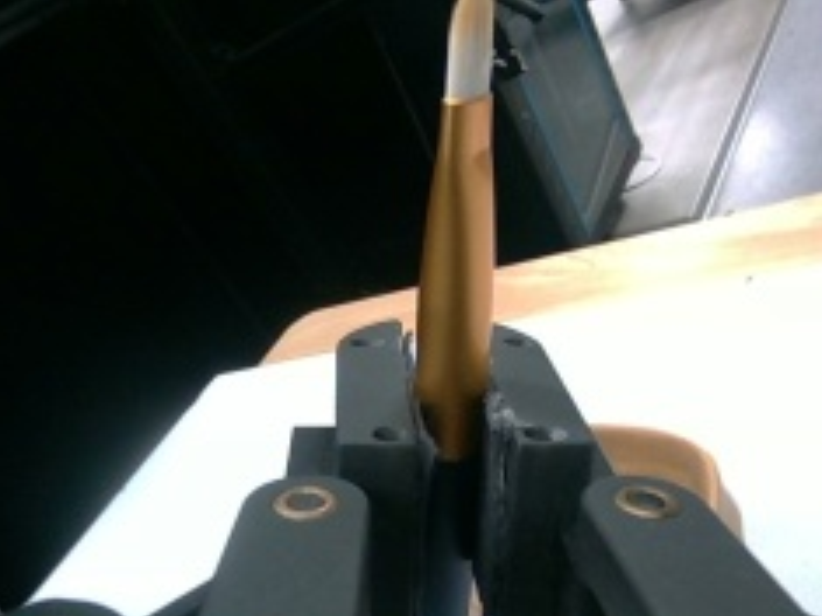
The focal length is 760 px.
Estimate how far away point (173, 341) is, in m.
1.375
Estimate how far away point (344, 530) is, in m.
0.071
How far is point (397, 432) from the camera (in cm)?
8.5
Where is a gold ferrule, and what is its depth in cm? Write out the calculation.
Location: (456, 285)
Endpoints: (454, 103), (454, 456)
Size in the image = 456 - 103 = 353 px
Real size ~ 4.2 cm
Distance = focal length * real size / size in the image = 760 * 4.2 / 353 = 9.0 cm
